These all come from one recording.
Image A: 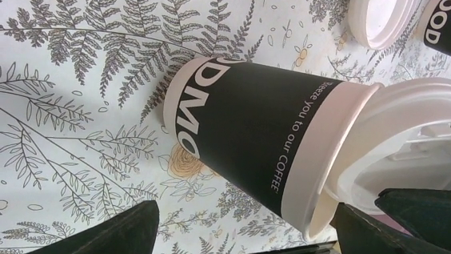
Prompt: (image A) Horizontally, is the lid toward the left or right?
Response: right

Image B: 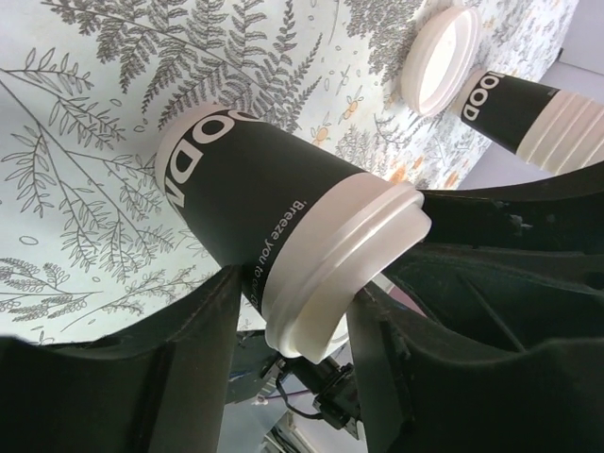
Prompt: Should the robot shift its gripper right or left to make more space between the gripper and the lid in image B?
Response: left

